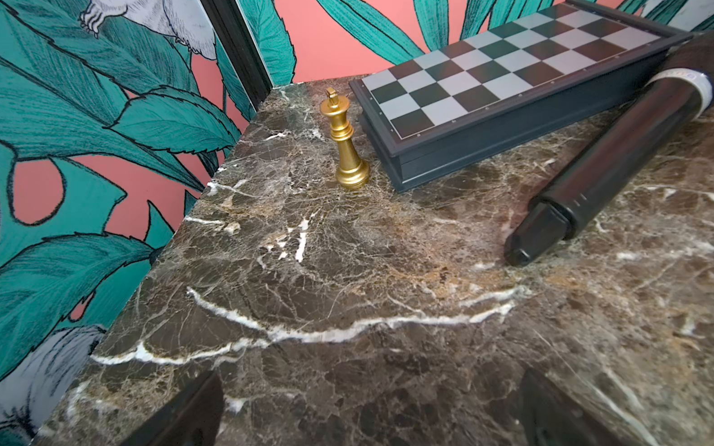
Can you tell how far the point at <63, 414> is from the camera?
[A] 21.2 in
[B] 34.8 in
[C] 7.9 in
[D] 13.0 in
C
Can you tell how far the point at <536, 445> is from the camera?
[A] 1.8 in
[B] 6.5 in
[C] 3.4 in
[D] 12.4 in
C
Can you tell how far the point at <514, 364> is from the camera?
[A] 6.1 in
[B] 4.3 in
A
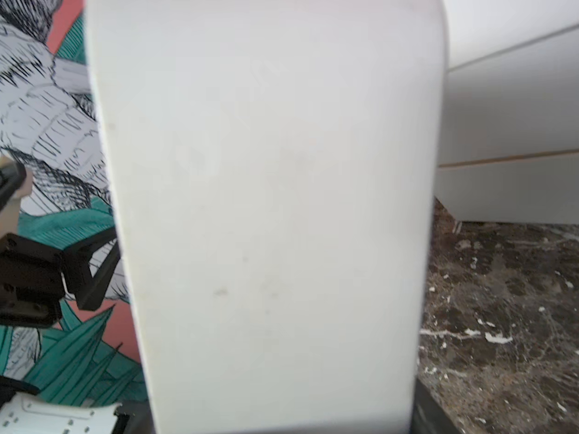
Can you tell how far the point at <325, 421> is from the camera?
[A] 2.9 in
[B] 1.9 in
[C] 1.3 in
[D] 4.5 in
A
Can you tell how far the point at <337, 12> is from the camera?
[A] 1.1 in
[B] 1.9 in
B
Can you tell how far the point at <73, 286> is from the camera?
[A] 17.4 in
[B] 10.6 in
B
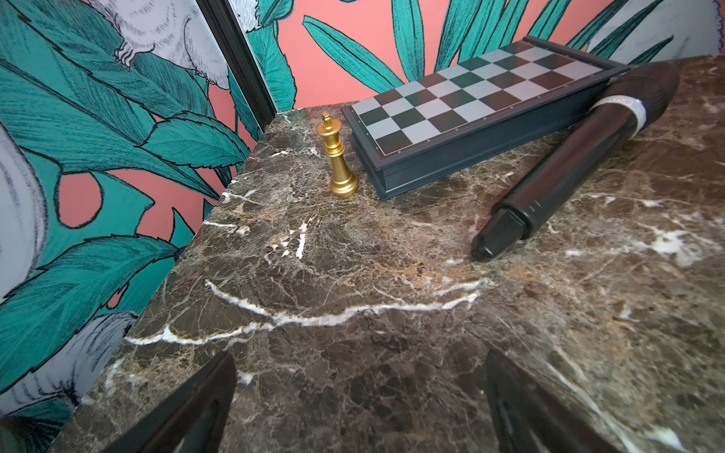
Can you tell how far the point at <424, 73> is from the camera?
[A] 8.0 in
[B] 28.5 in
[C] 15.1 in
C
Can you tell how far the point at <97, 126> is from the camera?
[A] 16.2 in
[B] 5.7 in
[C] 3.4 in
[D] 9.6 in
D
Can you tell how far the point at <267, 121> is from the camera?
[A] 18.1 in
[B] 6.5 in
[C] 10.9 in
A
